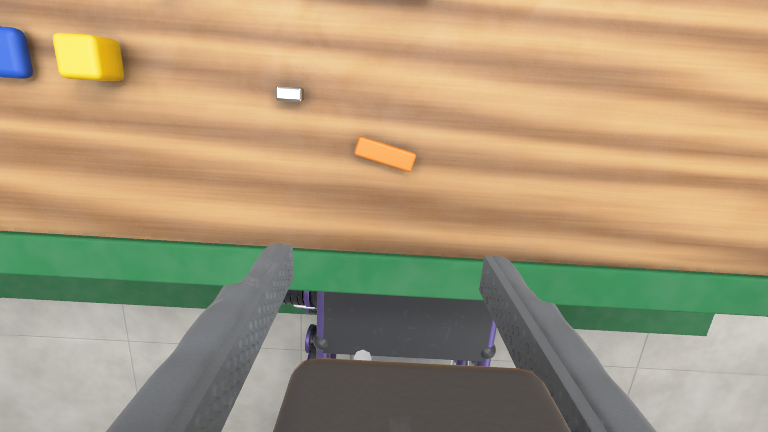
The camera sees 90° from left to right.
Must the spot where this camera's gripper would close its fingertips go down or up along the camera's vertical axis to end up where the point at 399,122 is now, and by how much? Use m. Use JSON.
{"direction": "up", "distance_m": 0.118}

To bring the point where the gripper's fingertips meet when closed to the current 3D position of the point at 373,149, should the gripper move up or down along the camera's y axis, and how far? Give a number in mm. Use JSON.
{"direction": "up", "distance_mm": 90}

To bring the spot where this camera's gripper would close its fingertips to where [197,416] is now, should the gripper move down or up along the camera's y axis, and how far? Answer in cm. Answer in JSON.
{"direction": "down", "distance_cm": 1.9}

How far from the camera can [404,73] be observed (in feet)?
1.249

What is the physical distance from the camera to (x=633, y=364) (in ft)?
4.537

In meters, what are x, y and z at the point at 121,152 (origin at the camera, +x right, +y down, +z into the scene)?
(-0.274, -0.066, 0.404)

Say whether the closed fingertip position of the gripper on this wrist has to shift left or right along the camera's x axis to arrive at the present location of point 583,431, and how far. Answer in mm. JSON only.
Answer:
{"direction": "right", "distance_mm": 41}

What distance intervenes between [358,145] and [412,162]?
5.8 centimetres

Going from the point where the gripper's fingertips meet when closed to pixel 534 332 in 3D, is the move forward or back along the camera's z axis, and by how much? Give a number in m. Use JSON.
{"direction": "back", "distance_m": 0.054}

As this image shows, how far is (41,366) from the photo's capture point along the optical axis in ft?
4.523

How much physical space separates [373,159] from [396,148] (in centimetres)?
2.6

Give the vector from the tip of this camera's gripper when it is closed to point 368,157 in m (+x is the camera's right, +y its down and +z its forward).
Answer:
(-0.017, -0.082, 0.229)

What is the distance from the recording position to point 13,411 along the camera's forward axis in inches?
56.75

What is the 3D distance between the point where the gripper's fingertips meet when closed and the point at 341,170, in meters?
0.258

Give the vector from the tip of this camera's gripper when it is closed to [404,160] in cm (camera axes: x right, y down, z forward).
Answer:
(1.9, -7.9, 23.0)

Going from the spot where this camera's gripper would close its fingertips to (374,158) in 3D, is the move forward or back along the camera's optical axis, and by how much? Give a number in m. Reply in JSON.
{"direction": "forward", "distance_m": 0.230}

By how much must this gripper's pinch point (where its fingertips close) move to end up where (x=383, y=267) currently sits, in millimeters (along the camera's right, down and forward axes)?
(-2, 35, 266)

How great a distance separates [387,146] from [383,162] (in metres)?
0.017

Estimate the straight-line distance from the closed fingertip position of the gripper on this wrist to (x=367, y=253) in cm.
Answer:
26.8

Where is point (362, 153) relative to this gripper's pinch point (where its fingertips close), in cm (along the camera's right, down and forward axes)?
(-2.4, -8.6, 22.8)
